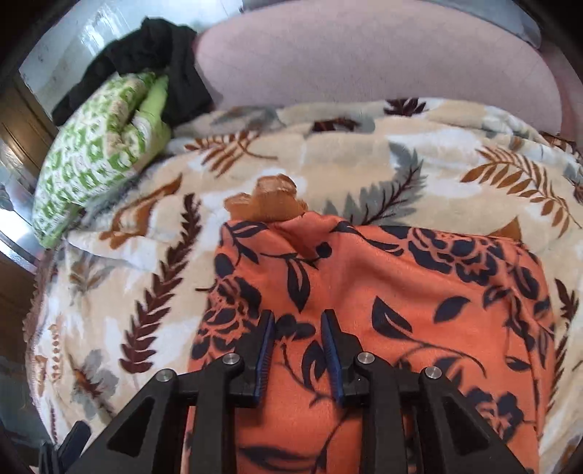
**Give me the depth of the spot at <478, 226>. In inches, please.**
5.7 inches

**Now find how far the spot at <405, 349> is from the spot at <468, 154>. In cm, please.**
22.3 centimeters

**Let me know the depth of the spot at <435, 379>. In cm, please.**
6.1 centimeters

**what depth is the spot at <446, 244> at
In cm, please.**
10.4 centimeters

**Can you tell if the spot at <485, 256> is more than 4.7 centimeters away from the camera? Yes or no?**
yes

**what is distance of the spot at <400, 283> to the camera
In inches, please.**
4.0 inches

